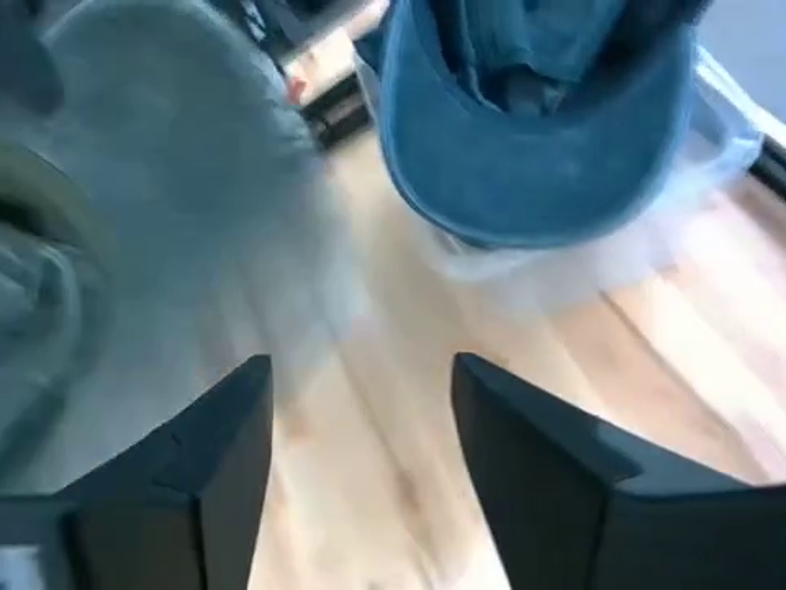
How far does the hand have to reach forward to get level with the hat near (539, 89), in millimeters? Around 262 millimeters forward.
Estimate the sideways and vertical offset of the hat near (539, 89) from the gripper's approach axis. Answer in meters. Go 0.124 meters right and 0.059 meters up.
